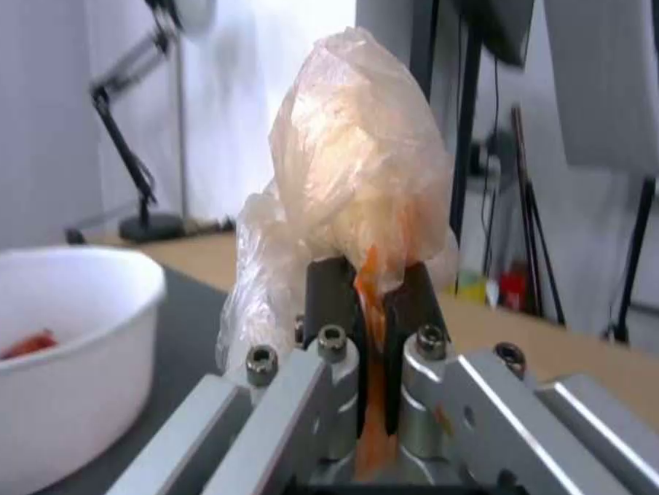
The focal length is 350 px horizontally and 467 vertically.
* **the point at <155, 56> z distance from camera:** 77 centimetres
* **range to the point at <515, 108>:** 240 centimetres
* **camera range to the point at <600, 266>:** 237 centimetres
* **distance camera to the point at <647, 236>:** 215 centimetres
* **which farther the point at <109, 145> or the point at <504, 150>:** The point at <504, 150>
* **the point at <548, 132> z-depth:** 243 centimetres
